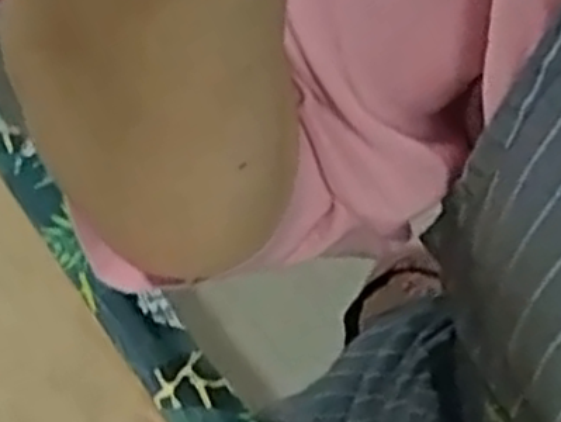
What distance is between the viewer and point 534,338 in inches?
9.82

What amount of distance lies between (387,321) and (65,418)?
22.4 cm

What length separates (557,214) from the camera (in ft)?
0.778

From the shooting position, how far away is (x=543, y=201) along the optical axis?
9.52 inches

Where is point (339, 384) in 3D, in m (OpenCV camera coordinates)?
(0.029, 0.087, 0.498)

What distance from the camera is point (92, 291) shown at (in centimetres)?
37.2

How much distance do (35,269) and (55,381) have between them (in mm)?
49

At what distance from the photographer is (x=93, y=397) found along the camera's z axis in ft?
1.141

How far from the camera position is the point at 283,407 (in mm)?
506

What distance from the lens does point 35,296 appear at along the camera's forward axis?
0.369 metres

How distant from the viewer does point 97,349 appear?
1.173 feet

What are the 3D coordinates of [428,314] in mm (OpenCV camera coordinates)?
(73, 52, 501)

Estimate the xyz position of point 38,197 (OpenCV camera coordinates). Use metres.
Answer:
(-0.098, -0.006, 0.397)

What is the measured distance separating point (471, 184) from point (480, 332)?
0.052 meters

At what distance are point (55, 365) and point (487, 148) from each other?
0.177m

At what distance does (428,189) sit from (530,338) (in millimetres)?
59

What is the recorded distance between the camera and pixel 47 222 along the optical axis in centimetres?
39.0
